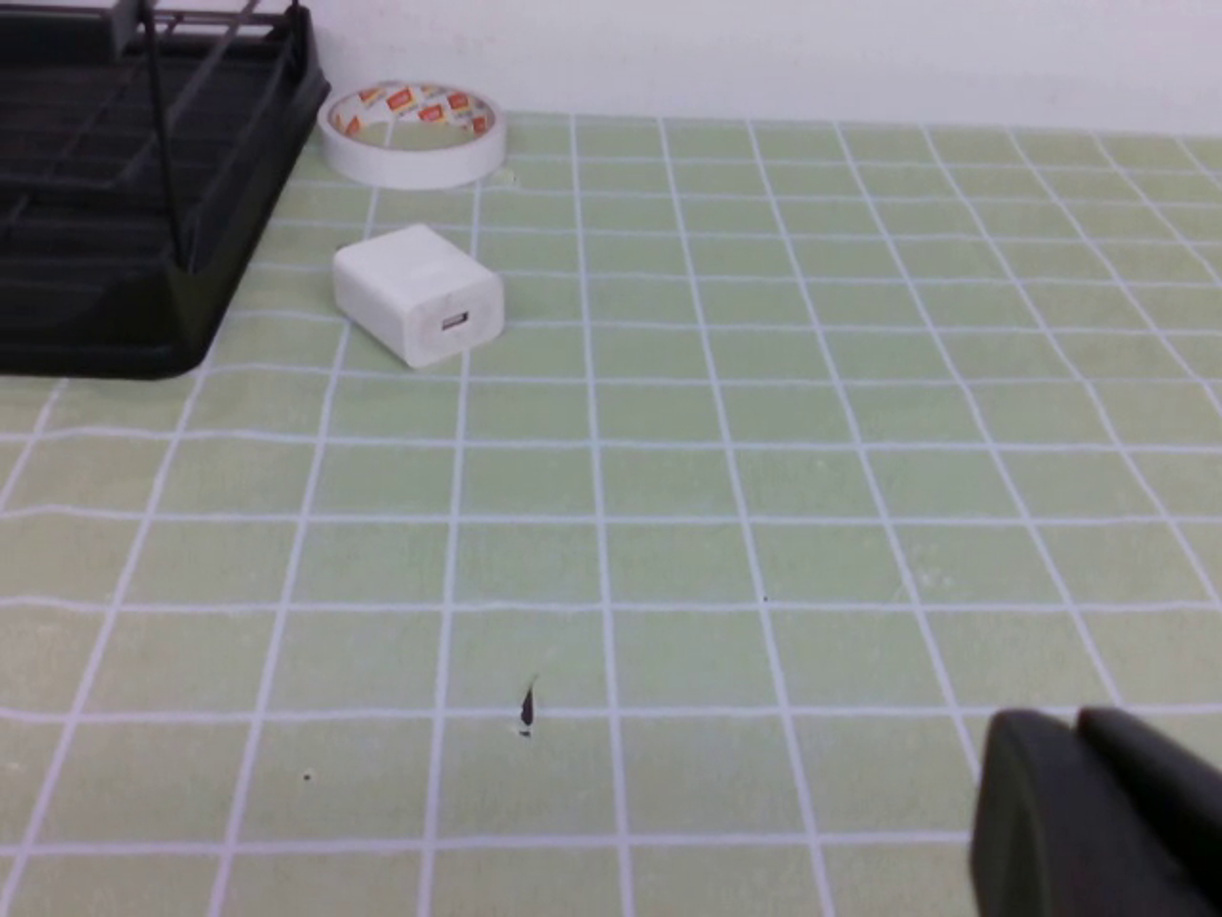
Q: Scanning the photo from its right edge to its left, does the centre come before or after the rack @ 117,142?
A: Before.
Q: Which side of the frame should the arm head for if it wants to touch the white charger cube @ 409,285: left or right?
A: Left.
